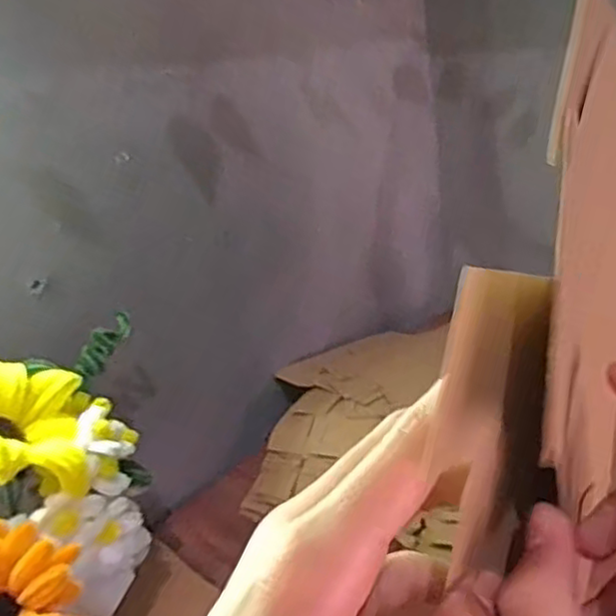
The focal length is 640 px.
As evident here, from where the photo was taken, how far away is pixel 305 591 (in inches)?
6.25

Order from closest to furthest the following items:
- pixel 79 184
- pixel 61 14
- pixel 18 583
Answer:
pixel 18 583
pixel 61 14
pixel 79 184

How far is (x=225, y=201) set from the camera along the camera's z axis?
2.091 feet

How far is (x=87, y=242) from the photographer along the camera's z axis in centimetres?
54.7

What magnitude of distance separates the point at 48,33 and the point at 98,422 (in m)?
0.271

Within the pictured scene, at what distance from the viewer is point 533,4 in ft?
2.256

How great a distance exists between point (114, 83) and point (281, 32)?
201mm

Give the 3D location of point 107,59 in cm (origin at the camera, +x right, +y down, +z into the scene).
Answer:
(-15.1, -19.7, 51.0)

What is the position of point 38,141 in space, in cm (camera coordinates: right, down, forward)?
(-18.7, -12.6, 49.3)

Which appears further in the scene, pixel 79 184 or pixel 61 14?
pixel 79 184

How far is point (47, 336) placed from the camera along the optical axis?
1.762 ft

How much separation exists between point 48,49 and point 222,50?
6.57 inches

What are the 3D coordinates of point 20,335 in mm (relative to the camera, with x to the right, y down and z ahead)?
(-198, 12, 521)

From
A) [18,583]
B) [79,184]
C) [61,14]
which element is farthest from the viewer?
[79,184]

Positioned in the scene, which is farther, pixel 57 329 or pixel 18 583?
pixel 57 329

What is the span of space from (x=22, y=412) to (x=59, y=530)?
0.069 metres

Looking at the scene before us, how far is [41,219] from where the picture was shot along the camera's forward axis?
0.513 m

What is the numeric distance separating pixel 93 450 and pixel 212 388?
0.974 feet

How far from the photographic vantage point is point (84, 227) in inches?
21.37

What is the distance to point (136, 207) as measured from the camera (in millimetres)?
570

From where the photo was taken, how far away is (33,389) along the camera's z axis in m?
0.409

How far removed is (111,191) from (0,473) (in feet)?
0.871

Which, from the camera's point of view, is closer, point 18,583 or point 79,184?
point 18,583
